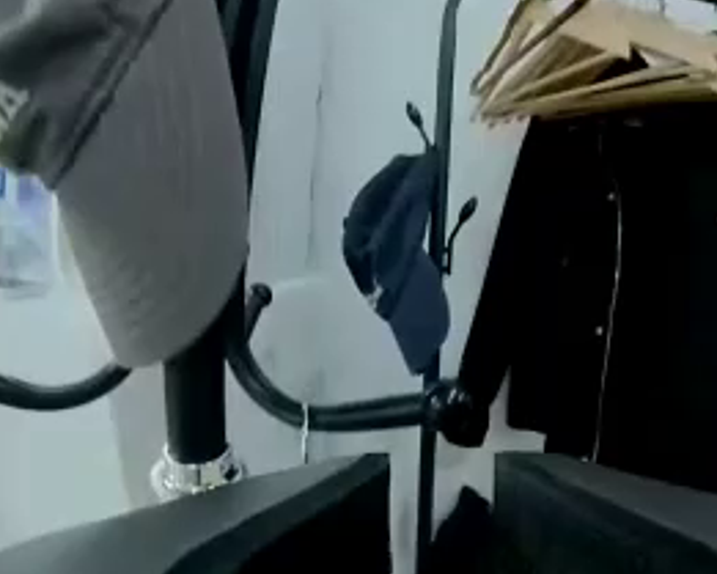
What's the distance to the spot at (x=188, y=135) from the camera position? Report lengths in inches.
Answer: The depth is 5.2 inches.
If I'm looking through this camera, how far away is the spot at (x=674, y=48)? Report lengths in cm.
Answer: 34.2 centimetres, roughly.
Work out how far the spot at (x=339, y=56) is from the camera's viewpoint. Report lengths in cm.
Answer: I'd say 77.7 centimetres.
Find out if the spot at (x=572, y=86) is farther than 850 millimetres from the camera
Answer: No
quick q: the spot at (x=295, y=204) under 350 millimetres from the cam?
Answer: No
